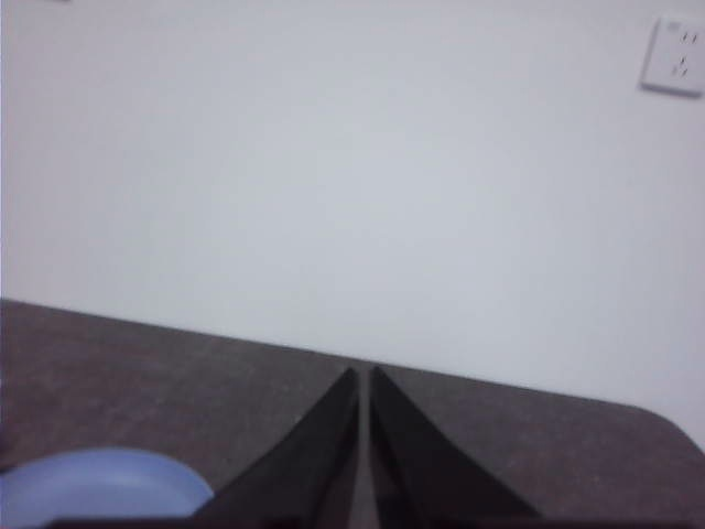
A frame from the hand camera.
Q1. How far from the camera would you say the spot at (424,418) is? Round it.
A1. About 9 centimetres.

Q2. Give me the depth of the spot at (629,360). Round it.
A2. It's 77 centimetres away.

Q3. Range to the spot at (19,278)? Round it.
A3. The spot at (19,278) sits about 78 centimetres away.

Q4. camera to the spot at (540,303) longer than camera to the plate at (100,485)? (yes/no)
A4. yes

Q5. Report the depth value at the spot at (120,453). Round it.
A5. Approximately 46 centimetres.

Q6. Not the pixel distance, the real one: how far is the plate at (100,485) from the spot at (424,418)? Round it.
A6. 46 centimetres

